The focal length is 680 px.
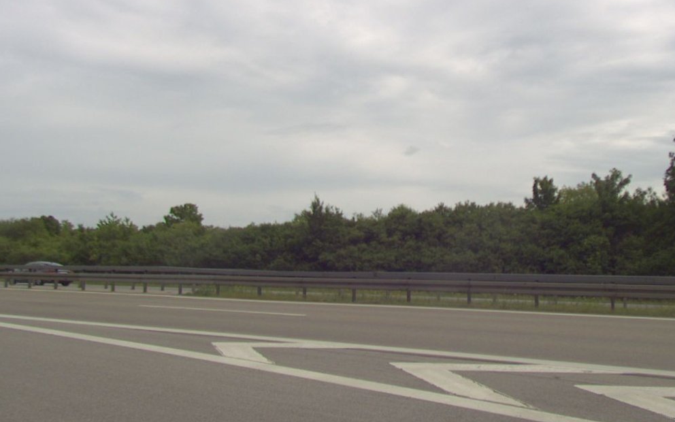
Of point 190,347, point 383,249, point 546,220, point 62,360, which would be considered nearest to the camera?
point 62,360

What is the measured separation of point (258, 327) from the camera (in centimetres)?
1359

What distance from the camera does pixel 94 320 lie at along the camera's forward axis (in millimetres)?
15505

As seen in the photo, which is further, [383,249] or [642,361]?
[383,249]

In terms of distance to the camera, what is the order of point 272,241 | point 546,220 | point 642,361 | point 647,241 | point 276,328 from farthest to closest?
point 272,241 > point 546,220 > point 647,241 > point 276,328 > point 642,361

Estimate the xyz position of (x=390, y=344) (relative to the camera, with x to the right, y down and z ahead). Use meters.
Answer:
(0.85, 2.05, 10.61)

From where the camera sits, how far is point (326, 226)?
4645 cm

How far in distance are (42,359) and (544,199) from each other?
120 ft

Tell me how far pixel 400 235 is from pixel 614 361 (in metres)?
36.2

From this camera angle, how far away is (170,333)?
12.7 meters

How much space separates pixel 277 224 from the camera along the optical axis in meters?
53.8

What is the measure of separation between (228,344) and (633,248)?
29.8 m

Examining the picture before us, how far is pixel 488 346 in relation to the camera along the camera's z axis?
10.2m

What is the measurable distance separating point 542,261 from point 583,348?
28451mm

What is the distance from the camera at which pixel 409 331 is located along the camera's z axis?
40.5 ft

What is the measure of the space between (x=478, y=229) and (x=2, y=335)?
31.9 meters

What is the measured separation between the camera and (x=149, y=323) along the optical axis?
48.6 feet

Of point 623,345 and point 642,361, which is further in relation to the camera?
point 623,345

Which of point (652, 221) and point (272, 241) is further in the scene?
point (272, 241)

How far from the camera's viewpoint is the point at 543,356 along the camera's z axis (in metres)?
9.07

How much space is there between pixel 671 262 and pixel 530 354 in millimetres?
27552

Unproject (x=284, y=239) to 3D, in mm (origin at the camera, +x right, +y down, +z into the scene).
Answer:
(-3757, 2050, 49312)

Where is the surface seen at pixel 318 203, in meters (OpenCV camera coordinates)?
(-1.28, -0.47, 47.39)
